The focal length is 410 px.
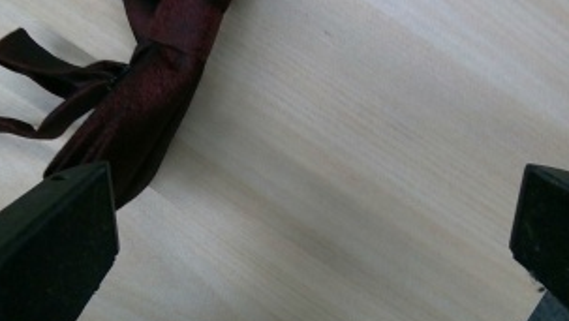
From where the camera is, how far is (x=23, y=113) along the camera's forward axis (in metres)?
0.152

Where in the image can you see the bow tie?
(164,66)

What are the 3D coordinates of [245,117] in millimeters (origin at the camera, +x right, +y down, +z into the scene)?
(-15, -16, 154)

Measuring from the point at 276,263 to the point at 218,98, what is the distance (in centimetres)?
6.7

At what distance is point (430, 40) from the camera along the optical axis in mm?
155

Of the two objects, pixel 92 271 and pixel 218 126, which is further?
pixel 218 126

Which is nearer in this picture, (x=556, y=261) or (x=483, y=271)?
(x=556, y=261)

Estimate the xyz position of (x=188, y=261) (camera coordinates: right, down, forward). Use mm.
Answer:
(-37, 39, 157)

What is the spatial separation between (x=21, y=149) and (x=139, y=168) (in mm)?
61

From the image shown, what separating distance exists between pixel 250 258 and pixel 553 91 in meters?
0.133

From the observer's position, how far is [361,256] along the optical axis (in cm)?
15.9

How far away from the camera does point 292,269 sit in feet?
0.519

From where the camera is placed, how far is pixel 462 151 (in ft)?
0.515

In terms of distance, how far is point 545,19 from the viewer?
0.156m

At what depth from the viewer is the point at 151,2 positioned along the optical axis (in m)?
0.136

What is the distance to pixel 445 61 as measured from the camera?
0.155m

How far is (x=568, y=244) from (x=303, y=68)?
10.2cm
